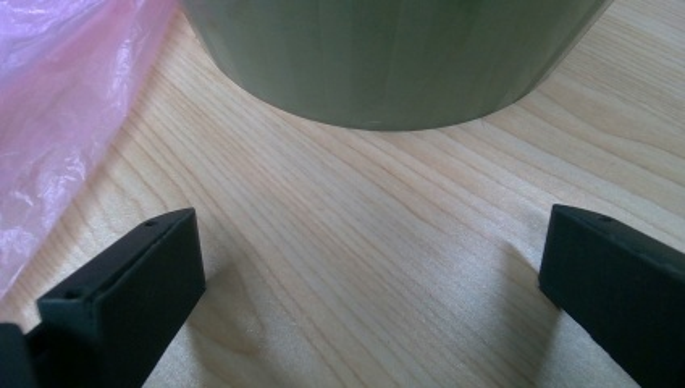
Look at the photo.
camera to the surface at <105, 59> distance pls 5 inches
What's the as-the-crow-flies distance from the surface at <614, 285> to the surface at <105, 59>? 7 inches
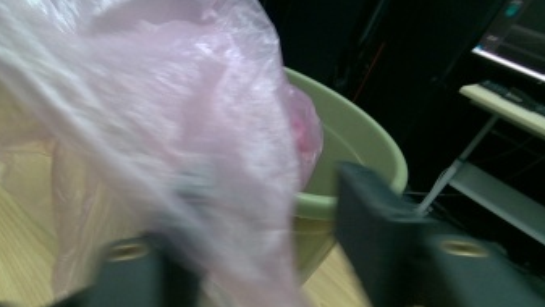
camera to the surface at <442, 71> distance pls 61 inches
What's the as-the-crow-flies distance from the surface at <442, 71> to the surface at <440, 167>? 23 inches
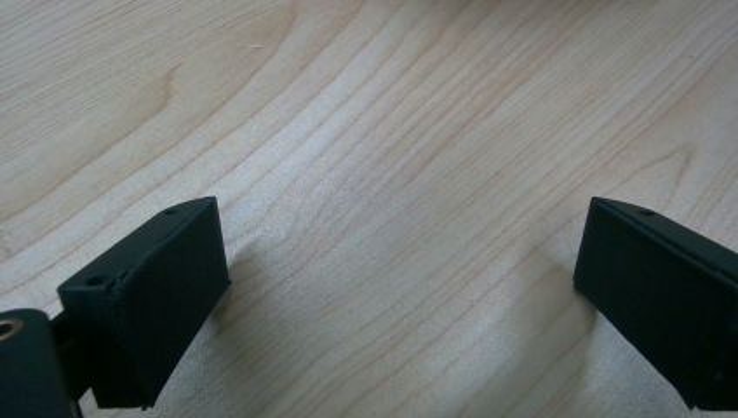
camera to the surface at <587, 80> distance pls 5 inches
What's the as-the-crow-flies distance from the surface at <470, 239> to the surface at <272, 244>? 2 inches
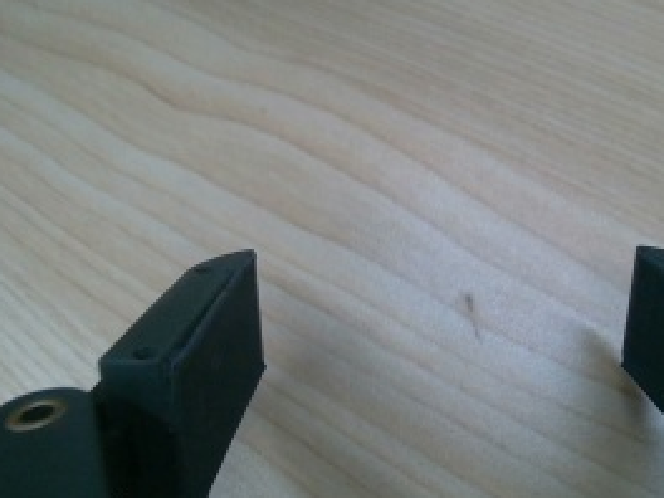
camera to the surface at <99, 215> distance pls 5 inches
What's the as-the-crow-flies distance from the surface at <240, 338> to the surface at <99, 215>? 3 inches
